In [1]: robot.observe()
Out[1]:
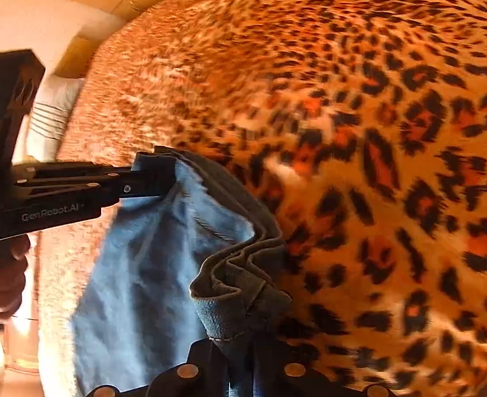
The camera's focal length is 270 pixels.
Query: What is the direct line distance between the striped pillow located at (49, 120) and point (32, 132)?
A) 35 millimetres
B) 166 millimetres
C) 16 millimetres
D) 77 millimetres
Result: B
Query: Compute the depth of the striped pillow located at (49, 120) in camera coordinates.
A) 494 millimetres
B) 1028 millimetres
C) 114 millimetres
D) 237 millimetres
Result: B
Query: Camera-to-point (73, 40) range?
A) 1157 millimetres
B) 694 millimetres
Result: A
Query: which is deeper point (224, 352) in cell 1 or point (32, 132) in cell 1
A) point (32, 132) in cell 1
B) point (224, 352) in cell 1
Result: A
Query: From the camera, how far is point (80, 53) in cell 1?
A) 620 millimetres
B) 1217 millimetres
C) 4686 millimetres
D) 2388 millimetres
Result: B
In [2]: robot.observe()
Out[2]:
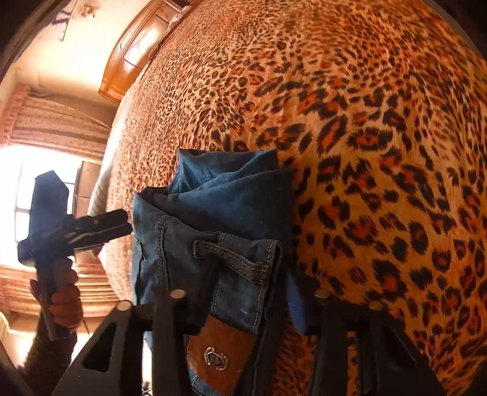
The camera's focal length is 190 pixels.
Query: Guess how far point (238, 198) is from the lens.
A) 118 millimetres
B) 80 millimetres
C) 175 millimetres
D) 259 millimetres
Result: A
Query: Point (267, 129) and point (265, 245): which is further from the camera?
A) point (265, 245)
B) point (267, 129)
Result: B
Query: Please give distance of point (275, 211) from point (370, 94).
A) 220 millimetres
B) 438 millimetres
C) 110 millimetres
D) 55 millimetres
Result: C
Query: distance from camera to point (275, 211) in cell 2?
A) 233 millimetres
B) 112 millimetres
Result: B
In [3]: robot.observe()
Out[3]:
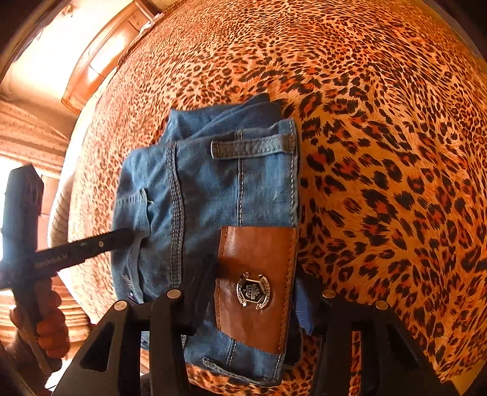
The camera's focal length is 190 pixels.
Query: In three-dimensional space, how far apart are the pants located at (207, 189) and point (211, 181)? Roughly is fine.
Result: 6 millimetres
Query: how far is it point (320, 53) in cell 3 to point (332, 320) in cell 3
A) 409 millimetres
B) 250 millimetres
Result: B
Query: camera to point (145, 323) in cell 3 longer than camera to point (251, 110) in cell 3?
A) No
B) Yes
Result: A
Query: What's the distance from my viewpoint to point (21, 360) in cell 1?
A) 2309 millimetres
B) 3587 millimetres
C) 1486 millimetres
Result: C
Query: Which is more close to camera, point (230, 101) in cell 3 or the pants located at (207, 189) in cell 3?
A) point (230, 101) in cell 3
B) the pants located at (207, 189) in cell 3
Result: B
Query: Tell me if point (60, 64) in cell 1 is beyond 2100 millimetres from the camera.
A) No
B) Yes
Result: A
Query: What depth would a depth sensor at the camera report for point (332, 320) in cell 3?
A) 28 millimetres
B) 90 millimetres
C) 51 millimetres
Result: C
